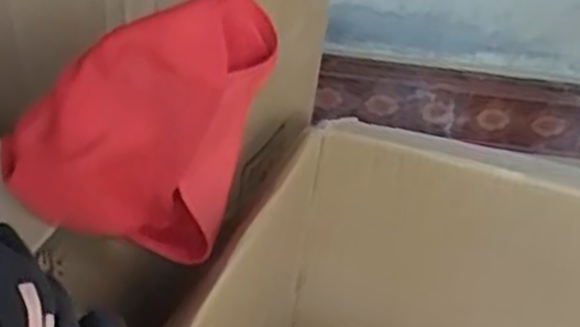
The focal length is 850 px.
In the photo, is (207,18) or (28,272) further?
(207,18)

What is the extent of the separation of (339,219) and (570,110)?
742mm

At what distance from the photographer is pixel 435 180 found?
731 mm

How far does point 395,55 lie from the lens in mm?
1366

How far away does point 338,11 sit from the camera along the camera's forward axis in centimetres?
138.3

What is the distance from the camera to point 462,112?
1380mm

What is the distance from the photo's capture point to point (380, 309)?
2.722 feet

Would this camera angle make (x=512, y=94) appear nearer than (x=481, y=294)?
No

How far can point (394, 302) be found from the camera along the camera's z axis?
2.685 ft

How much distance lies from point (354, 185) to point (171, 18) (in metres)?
0.241

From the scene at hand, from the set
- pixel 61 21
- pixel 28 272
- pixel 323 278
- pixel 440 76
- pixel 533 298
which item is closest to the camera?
pixel 28 272

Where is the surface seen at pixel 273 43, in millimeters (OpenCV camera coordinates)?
(-13, -95, 674)

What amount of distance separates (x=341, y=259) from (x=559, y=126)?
0.730 m

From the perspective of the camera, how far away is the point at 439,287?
2.589 ft

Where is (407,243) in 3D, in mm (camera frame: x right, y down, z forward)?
(108, 74, 775)

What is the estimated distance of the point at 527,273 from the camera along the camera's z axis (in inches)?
29.40

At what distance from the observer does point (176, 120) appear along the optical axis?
645 millimetres

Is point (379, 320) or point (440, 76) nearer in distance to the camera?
point (379, 320)

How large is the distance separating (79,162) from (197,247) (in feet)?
0.378

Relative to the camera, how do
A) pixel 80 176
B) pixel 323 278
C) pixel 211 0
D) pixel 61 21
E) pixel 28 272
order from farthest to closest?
pixel 61 21 > pixel 323 278 > pixel 211 0 > pixel 80 176 > pixel 28 272

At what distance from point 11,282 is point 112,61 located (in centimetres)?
35.4

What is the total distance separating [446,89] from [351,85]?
15.1cm

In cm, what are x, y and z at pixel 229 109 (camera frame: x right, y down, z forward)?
(-4.8, -4.3, 67.2)
